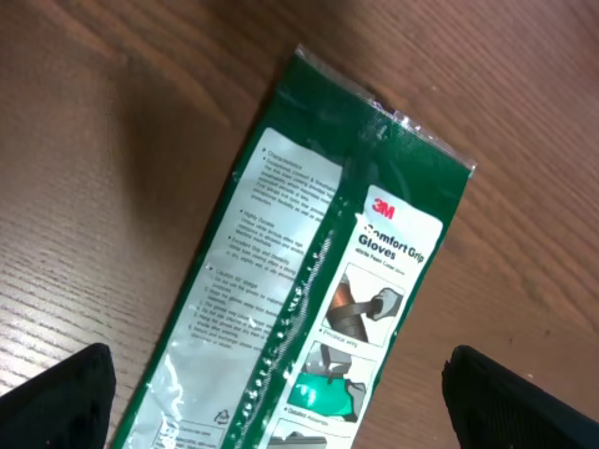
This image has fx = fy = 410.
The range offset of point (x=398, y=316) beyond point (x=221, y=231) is 42 mm.
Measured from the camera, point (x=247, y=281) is 219 mm away.
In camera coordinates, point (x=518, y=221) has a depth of 303 mm.
